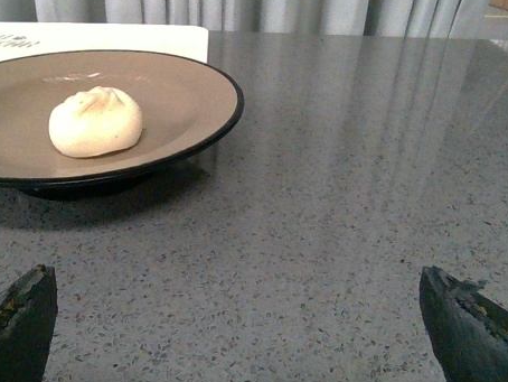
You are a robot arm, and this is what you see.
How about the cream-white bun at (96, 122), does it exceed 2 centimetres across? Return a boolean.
true
